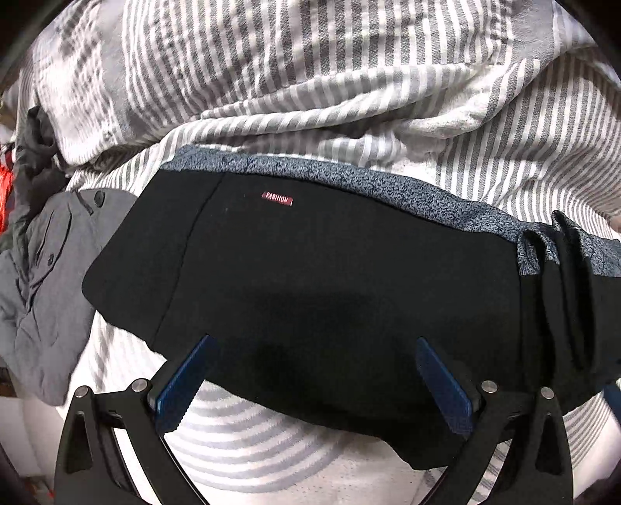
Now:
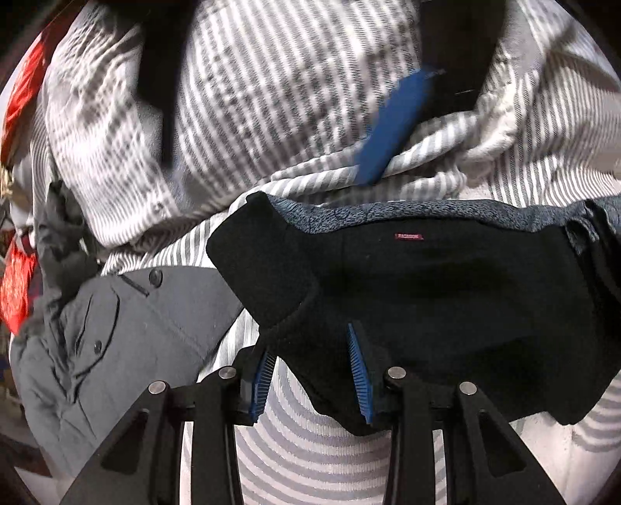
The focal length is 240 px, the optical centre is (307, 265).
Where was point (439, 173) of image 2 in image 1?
[367, 136]
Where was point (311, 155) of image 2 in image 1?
[235, 99]
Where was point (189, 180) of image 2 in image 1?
[131, 114]
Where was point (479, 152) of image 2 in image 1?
[425, 125]
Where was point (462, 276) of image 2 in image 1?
[317, 266]
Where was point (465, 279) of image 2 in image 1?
[320, 270]
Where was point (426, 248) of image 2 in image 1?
[291, 221]
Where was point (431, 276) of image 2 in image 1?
[279, 254]
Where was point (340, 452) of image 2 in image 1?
hidden
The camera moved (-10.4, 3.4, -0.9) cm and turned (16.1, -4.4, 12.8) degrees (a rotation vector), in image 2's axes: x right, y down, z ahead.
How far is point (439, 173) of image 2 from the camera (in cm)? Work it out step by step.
In image 1: (367, 136)
Lens distortion: too large to triangulate
Depth ≈ 23.4 cm
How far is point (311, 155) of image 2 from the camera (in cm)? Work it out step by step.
In image 1: (235, 99)
Lens distortion: too large to triangulate
Depth ≈ 28.1 cm
